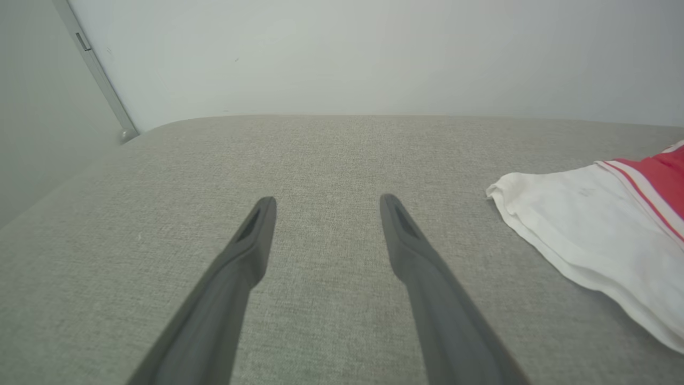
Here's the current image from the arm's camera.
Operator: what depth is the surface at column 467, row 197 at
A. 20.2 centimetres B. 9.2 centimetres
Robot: A
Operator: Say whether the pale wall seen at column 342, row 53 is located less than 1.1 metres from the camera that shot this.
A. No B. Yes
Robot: B
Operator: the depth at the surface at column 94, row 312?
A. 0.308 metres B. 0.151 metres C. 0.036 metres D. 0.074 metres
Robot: B
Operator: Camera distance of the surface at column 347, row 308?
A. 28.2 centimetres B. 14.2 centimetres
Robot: B
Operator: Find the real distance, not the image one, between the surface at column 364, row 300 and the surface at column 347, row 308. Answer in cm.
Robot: 1.1 centimetres
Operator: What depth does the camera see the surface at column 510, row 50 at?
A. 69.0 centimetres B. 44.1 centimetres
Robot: B
